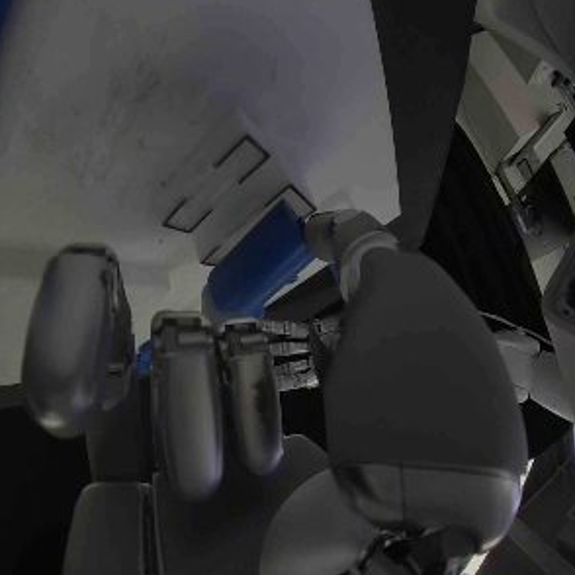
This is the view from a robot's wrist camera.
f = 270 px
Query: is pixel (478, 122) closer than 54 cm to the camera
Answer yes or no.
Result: No.
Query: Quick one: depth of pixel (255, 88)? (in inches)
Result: Close to 3.8 in.
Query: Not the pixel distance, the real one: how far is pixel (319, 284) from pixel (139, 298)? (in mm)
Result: Looks like 331 mm.
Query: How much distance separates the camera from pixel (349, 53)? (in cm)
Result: 10.1 cm from the camera.
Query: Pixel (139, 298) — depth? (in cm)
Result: It's roughly 16.9 cm from the lens.
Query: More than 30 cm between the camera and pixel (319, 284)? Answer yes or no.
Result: Yes.
